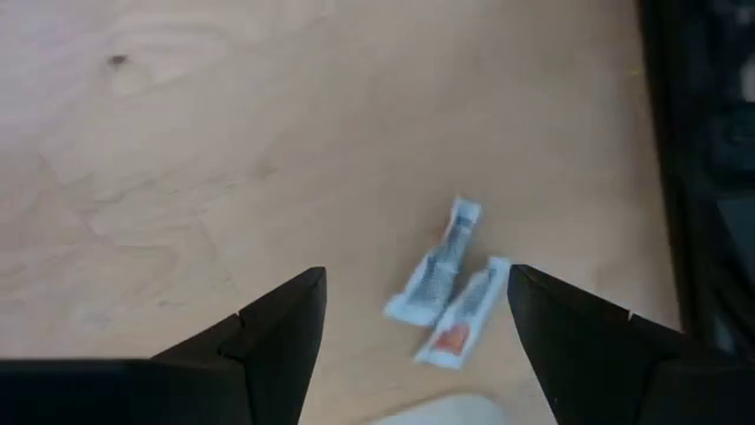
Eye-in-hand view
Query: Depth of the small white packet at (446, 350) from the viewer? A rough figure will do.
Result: around 19 cm
